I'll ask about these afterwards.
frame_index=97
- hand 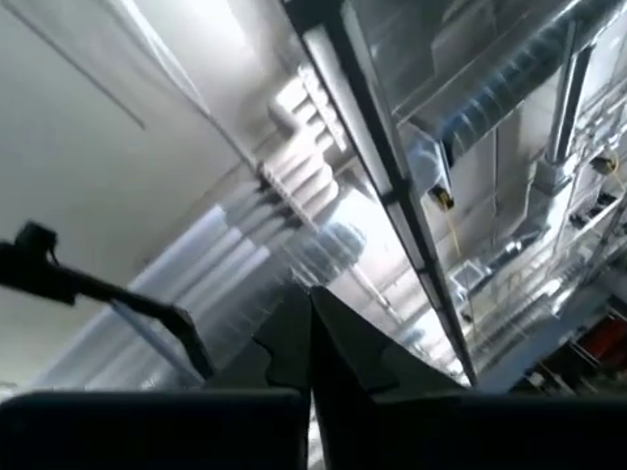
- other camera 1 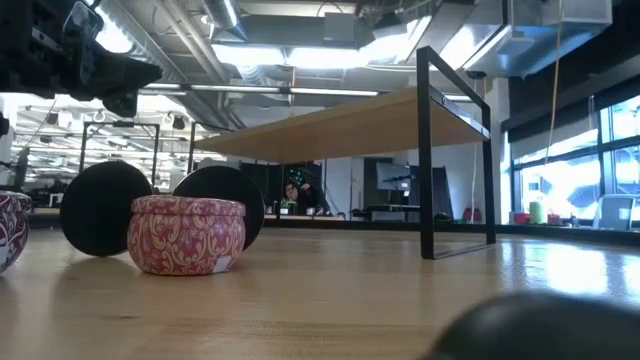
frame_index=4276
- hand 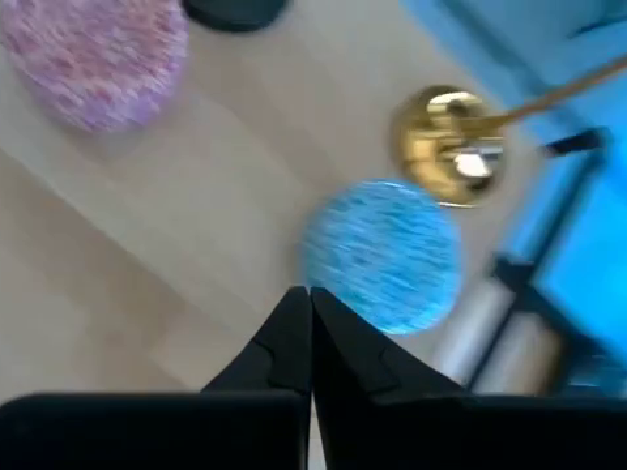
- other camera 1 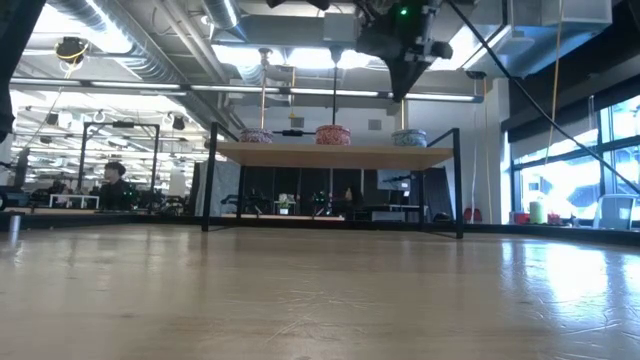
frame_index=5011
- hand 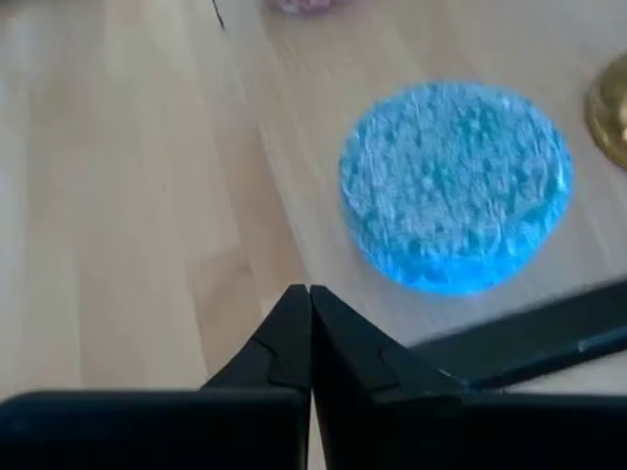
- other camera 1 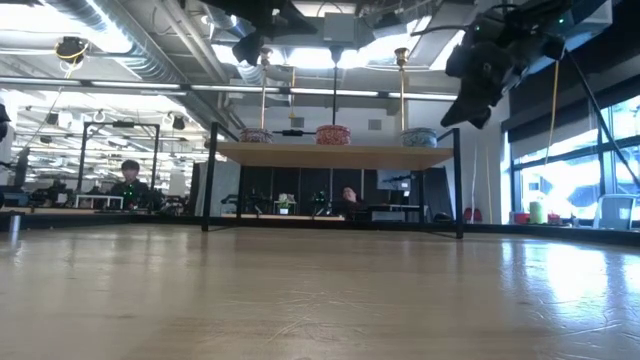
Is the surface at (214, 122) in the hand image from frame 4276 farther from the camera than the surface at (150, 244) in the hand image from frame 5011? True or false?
false
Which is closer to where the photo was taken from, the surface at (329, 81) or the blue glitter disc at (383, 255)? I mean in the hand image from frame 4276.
blue glitter disc at (383, 255)
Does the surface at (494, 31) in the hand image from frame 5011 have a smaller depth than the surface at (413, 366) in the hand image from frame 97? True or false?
false
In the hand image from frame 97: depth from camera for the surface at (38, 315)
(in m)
2.0
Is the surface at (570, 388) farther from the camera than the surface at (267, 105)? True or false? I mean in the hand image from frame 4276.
true
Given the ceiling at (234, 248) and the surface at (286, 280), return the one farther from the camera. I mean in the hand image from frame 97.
surface at (286, 280)
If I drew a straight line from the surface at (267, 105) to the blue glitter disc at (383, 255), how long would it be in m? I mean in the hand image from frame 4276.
0.1
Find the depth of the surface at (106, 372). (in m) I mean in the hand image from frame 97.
2.3
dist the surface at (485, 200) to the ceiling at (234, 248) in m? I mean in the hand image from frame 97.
3.0
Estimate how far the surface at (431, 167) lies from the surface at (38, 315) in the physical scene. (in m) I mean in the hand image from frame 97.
2.5
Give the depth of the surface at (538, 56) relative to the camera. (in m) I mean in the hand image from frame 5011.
0.2
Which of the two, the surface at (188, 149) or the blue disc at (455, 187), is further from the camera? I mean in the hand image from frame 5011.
surface at (188, 149)
